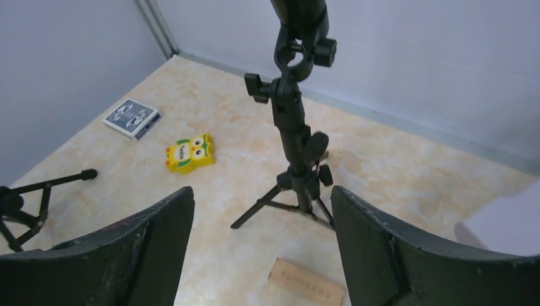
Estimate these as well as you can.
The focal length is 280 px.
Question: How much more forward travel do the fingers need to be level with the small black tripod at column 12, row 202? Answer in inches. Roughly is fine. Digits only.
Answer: 3

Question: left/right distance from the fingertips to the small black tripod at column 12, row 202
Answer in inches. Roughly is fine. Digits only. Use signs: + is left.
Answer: +12

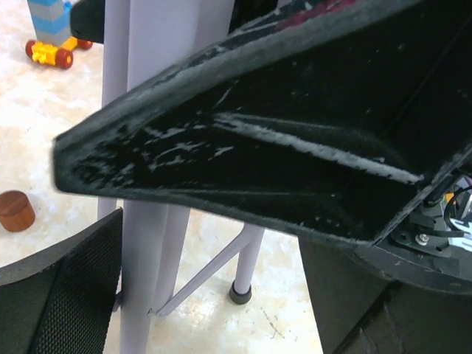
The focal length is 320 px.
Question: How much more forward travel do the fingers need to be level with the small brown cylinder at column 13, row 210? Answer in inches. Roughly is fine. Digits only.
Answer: 3

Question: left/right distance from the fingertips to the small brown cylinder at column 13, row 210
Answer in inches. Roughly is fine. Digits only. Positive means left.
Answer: +7

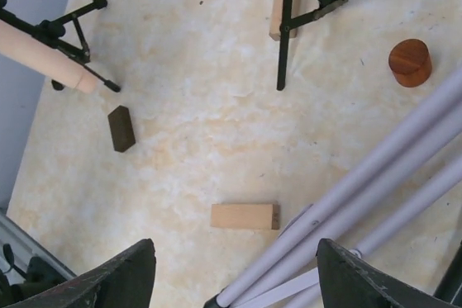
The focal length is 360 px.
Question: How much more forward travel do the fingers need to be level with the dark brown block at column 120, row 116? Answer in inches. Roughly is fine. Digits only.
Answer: 13

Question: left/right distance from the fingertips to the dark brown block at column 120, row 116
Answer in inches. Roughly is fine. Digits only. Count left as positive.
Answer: +7

